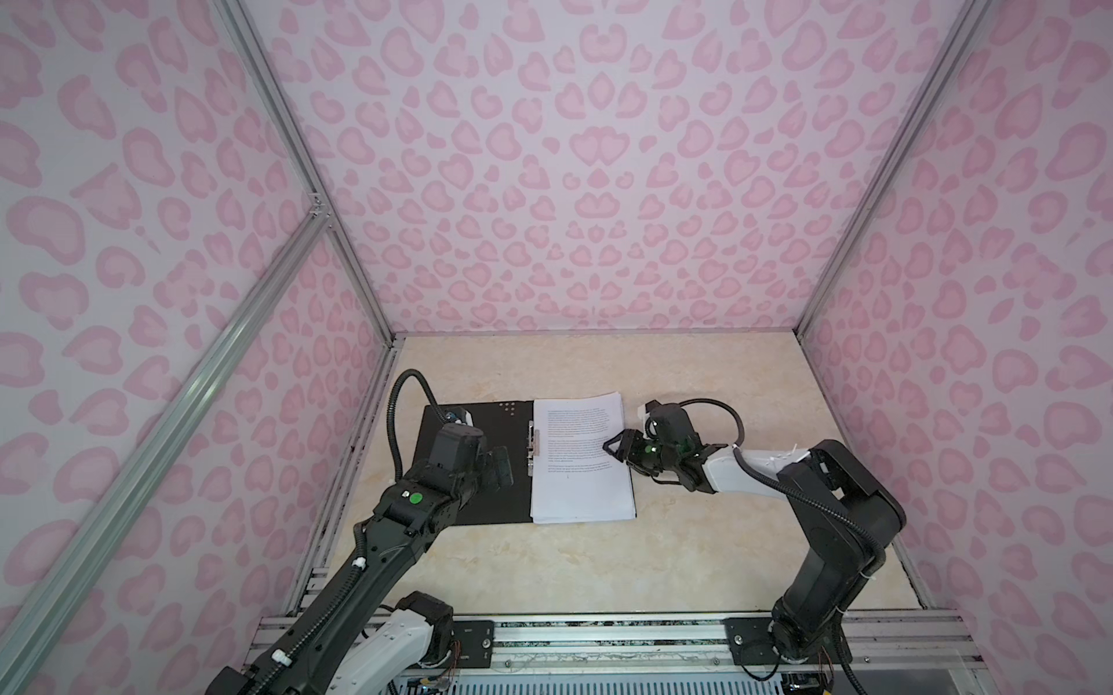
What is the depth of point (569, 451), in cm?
98.4
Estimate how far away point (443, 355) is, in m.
1.202
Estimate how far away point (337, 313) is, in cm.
104.6
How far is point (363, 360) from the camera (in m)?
1.159
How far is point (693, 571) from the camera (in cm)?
83.0
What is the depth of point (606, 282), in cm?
114.5
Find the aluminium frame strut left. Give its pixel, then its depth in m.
(162, 439), 0.563 m
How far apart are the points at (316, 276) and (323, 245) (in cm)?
7.8
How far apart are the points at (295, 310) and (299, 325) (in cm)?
3.3
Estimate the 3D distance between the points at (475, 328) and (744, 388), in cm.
75.7
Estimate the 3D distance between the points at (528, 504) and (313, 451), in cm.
48.8
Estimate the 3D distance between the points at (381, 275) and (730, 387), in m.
0.936
